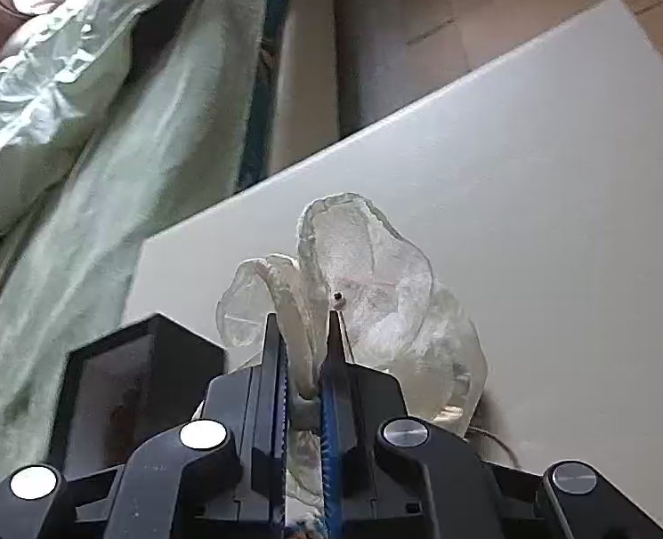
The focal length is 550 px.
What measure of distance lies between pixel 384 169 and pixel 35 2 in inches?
78.96

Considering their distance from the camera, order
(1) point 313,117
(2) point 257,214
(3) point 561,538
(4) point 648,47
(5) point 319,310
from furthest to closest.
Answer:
1. (1) point 313,117
2. (2) point 257,214
3. (4) point 648,47
4. (5) point 319,310
5. (3) point 561,538

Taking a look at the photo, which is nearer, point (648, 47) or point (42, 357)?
point (648, 47)

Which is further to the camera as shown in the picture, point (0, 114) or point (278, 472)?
point (0, 114)

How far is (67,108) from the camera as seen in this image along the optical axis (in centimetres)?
77.3

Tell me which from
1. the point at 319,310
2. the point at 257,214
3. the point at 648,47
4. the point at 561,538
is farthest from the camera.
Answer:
the point at 257,214

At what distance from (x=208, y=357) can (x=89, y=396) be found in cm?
10.3

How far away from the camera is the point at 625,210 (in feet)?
0.734

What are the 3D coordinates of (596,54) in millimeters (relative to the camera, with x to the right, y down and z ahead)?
(154, -117, 268)

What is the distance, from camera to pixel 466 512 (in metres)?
0.066

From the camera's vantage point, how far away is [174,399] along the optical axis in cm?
29.8

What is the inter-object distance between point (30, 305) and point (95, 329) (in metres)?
0.199

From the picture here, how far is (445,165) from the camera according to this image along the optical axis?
311 millimetres

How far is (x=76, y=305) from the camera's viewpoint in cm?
51.6

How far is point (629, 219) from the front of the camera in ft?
0.724

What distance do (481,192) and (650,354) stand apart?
0.131m

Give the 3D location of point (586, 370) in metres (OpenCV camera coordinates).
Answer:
(0.105, 0.044, 0.207)

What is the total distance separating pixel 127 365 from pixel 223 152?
0.377m

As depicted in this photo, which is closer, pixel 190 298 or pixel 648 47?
pixel 648 47

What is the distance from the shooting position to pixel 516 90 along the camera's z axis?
29.8 cm

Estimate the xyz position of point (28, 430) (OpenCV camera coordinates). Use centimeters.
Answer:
(-29.7, 17.2, 47.3)

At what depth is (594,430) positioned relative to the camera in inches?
7.58

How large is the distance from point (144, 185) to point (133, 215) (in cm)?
4.3
